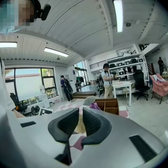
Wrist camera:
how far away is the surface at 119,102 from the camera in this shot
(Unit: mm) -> 1650
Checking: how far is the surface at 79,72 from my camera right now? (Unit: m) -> 5.254
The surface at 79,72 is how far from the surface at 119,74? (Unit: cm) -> 390.8
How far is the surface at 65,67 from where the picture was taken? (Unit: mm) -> 4091
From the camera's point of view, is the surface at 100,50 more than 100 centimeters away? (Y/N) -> Y
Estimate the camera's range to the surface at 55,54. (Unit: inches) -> 89.7
